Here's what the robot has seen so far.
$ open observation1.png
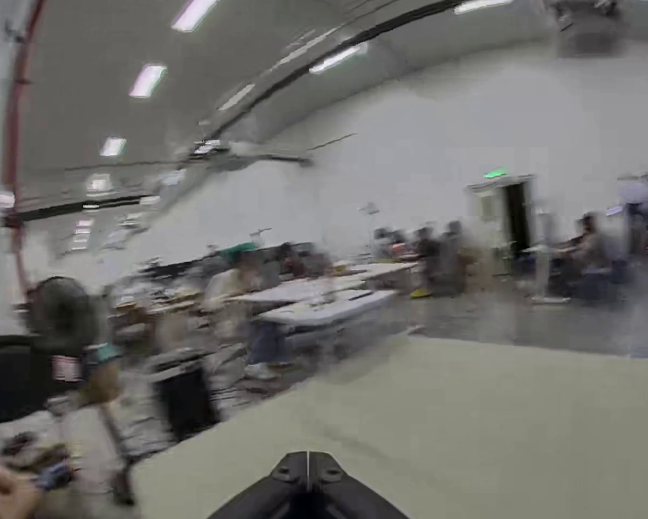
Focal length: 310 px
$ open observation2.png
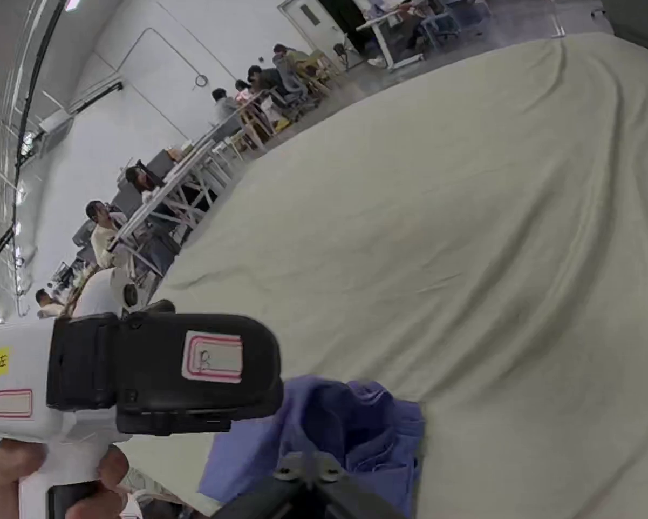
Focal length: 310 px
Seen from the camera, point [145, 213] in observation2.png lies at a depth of 1.22 m.
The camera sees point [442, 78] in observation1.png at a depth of 6.55 m.
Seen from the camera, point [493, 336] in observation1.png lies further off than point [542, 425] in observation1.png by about 2.05 m.
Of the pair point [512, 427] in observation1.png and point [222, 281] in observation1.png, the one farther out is point [222, 281] in observation1.png.
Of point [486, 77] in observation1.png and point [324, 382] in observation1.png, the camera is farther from point [486, 77] in observation1.png.
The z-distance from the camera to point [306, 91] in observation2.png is 4.51 m.
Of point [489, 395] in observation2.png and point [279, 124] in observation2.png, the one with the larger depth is point [279, 124] in observation2.png.
